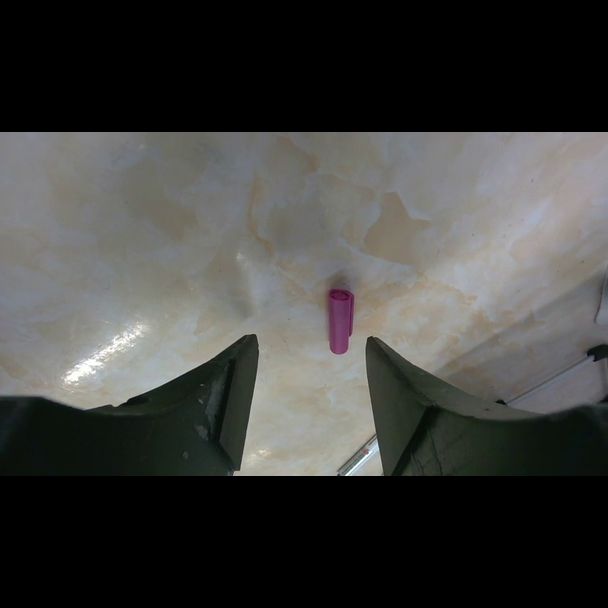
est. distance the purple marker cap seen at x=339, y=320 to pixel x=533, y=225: 11cm
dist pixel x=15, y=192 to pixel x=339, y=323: 14cm
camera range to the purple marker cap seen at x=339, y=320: 16cm
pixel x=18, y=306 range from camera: 13cm
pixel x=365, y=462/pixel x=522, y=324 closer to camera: pixel x=522, y=324
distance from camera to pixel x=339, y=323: 16cm
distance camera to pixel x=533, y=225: 16cm
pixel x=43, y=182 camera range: 10cm
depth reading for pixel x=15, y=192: 10cm
